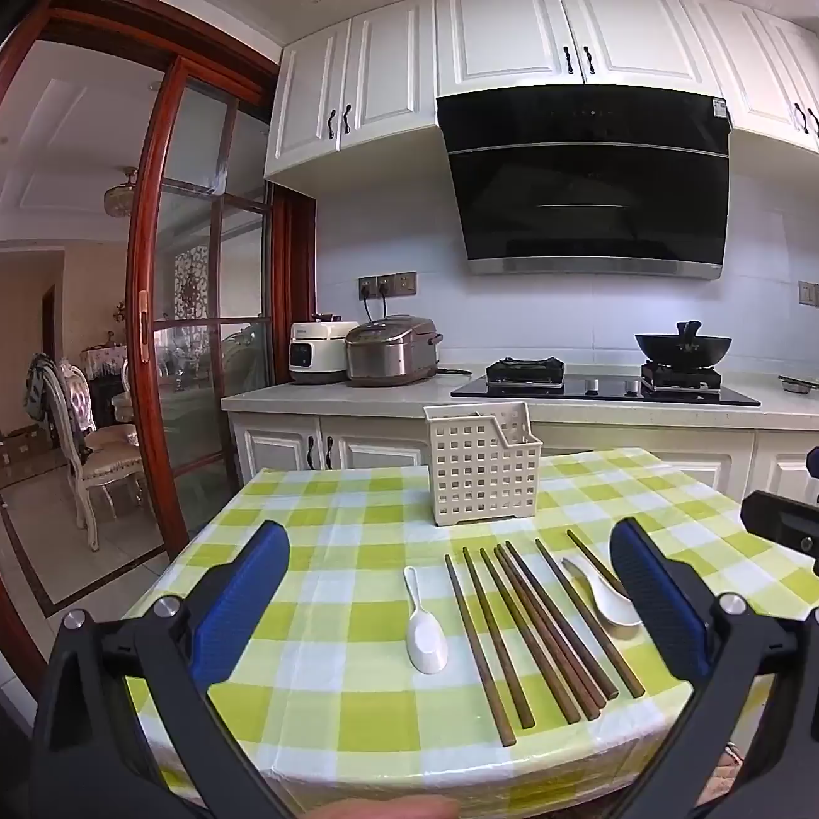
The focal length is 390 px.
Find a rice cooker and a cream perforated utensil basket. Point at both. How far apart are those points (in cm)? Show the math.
Rice cooker: pixel (317, 353), depth ≈ 127.3 cm
Cream perforated utensil basket: pixel (484, 447), depth ≈ 48.4 cm
Gap across the image ≈ 56.0 cm
Depth gap = 127.3 − 48.4 = 78.9 cm
Distance = √(gap across the image² + depth gap²) = √(56.0² + 78.9²) = 96.8 cm
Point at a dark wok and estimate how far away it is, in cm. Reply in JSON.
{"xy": [688, 351], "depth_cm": 86.3}
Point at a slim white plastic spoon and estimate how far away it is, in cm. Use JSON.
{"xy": [425, 638], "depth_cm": 27.8}
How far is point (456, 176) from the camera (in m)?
1.069
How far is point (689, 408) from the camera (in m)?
0.730
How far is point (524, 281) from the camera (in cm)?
133.9
